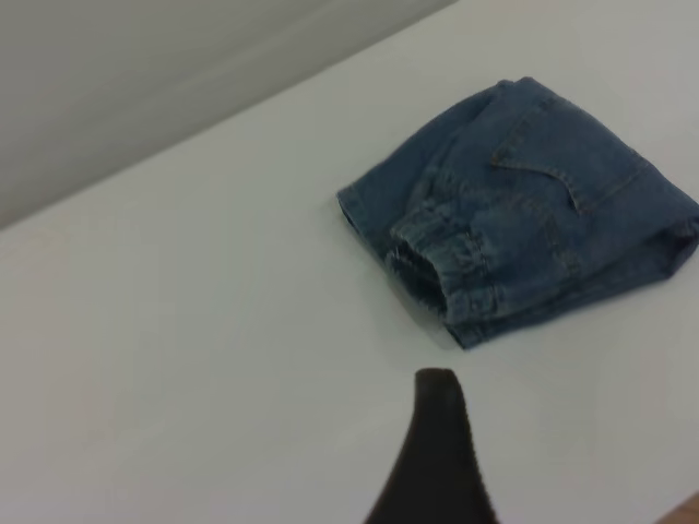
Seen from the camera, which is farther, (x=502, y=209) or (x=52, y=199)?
(x=52, y=199)

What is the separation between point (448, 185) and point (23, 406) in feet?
1.395

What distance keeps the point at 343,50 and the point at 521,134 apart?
30.8 cm

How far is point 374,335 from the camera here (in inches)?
23.45

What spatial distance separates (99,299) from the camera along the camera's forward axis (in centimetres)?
64.2

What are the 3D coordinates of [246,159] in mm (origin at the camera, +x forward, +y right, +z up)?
(721, -119, 119)

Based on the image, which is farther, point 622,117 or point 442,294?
point 622,117

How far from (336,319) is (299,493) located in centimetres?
15.6

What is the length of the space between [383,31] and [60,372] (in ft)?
1.832

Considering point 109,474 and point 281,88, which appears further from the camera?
point 281,88

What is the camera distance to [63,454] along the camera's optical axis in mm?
561

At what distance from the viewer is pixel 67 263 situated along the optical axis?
2.197ft

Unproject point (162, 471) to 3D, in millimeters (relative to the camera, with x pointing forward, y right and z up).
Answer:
(547, -158, -163)

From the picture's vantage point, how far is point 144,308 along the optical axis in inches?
24.89

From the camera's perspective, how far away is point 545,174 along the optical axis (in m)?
0.603

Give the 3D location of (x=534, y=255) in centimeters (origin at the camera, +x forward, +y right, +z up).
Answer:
(55.2, 14.6, 1.2)

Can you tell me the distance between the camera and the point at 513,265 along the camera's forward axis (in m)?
0.543

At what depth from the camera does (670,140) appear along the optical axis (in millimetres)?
684

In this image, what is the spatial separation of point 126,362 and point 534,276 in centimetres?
36.4

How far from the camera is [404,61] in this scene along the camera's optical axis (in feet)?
2.564

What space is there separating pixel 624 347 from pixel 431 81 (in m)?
0.367
